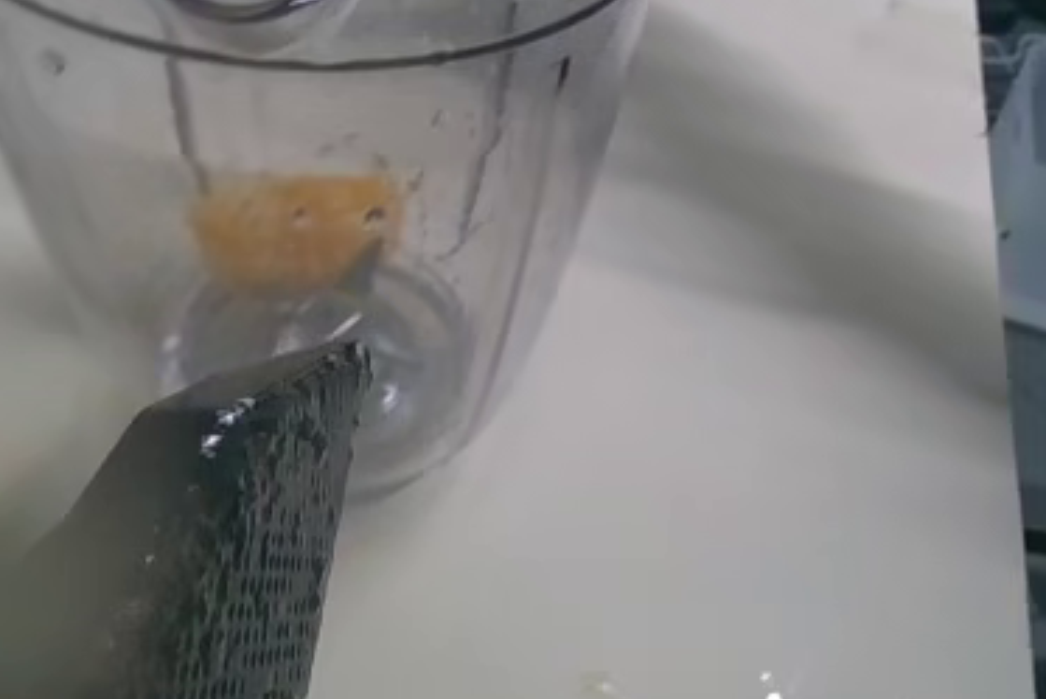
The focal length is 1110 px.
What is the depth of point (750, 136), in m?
0.407
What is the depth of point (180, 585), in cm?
6.1
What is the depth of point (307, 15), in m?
0.133
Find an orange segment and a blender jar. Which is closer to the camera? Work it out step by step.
Orange segment: at (276, 234), depth ≈ 17.8 cm
Blender jar: at (220, 91), depth ≈ 14.2 cm
Compare the depths: 14.2 < 17.8
Answer: blender jar
